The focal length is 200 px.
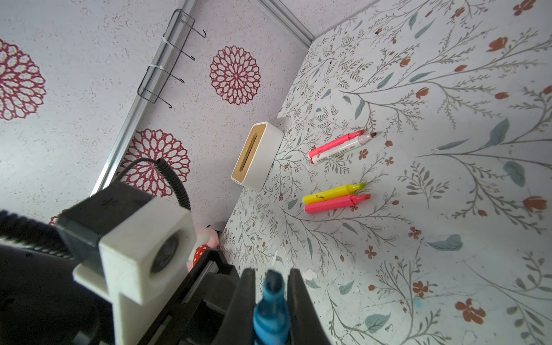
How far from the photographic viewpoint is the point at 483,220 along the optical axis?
17.9 cm

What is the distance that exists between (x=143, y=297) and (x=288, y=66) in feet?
2.490

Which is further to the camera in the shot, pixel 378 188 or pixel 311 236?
pixel 311 236

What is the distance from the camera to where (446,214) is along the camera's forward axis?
203 mm

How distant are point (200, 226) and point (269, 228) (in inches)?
14.65

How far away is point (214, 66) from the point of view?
61.7cm

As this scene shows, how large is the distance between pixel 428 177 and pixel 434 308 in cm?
12.0

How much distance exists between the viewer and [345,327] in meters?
0.242

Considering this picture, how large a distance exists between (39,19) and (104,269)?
2.319 ft

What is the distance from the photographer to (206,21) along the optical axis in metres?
0.579

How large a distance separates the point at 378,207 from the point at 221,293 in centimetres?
21.6

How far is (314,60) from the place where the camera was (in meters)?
0.579

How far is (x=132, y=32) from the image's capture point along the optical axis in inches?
20.32

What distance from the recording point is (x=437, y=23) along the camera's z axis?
0.948 feet

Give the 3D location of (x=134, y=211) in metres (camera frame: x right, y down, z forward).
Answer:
(-0.063, 0.016, 0.087)

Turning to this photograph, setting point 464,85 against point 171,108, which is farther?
point 171,108

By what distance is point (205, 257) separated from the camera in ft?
0.536

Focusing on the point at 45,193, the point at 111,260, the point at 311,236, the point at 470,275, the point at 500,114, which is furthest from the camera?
the point at 45,193

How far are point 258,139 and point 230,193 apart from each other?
272 mm

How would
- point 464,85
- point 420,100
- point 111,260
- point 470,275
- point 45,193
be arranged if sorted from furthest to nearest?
point 45,193, point 420,100, point 464,85, point 470,275, point 111,260

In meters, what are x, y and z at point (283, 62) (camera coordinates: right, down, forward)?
(0.028, -0.371, 0.702)

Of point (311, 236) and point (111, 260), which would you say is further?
point (311, 236)

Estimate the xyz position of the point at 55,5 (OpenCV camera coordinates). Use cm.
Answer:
(-52.1, -36.9, 44.9)
